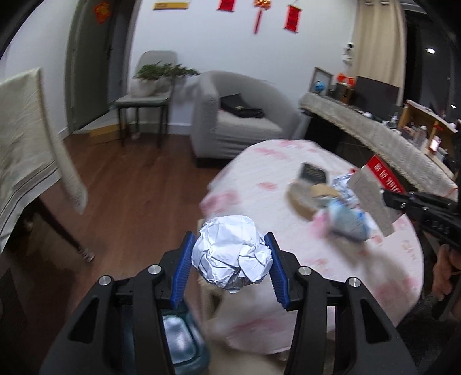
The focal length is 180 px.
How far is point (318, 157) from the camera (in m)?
0.410
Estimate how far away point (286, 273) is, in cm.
7.6
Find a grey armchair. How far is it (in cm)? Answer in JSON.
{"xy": [219, 134], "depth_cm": 104.5}
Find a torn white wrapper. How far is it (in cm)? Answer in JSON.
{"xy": [231, 254], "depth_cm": 9.3}
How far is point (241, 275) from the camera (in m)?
0.088
